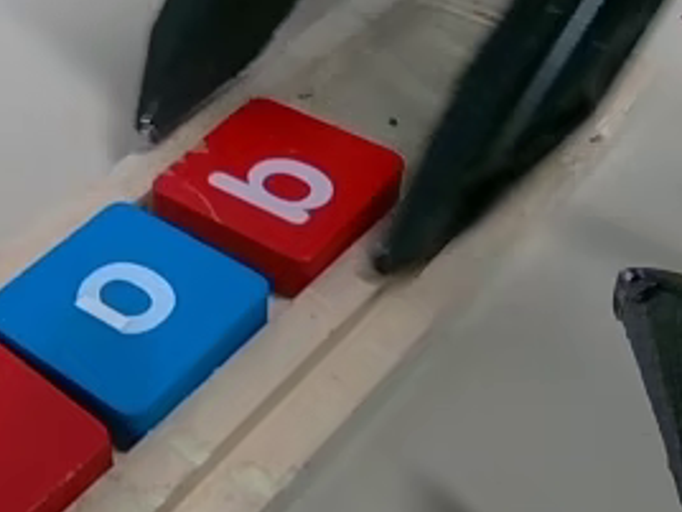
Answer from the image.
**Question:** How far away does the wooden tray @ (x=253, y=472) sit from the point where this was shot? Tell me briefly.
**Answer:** Around 5.3in.

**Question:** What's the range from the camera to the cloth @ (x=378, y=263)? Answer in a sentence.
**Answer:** I can't tell, because I don't see any cloth.

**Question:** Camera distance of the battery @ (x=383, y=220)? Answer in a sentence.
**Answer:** I'd need a view that shows the battery, and this one doesn't.

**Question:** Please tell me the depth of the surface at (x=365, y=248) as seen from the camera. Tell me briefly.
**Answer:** Estimated at 6.5in.

